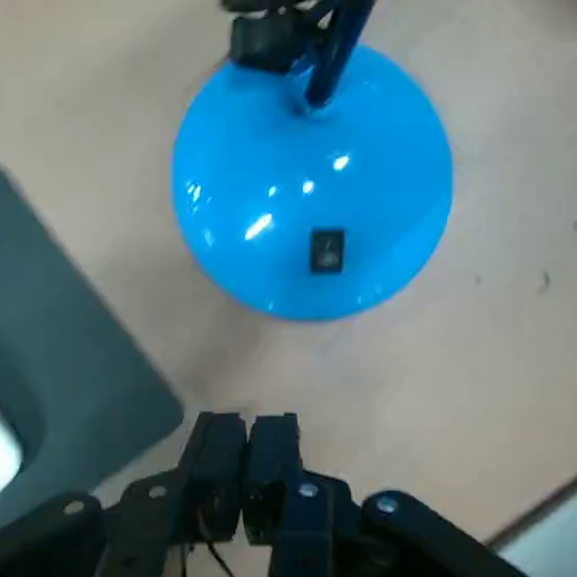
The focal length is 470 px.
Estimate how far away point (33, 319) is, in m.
0.22
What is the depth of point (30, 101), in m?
0.22
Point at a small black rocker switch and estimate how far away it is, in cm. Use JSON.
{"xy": [328, 251], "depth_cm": 19.5}
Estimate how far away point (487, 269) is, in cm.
23.5
